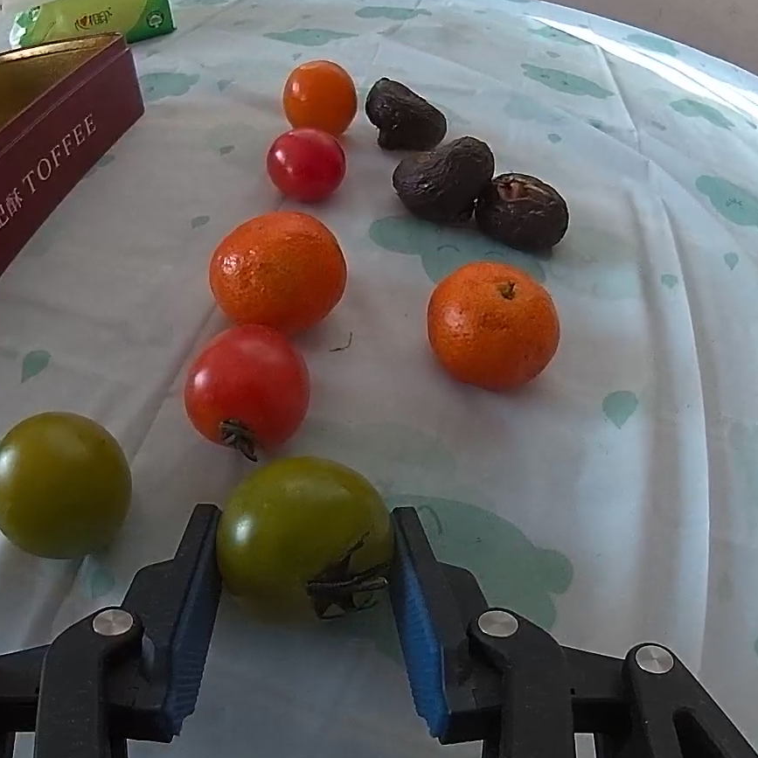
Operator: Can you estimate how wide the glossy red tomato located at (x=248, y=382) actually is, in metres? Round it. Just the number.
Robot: 0.03
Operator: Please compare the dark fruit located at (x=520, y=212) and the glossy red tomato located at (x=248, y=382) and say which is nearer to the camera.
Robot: glossy red tomato
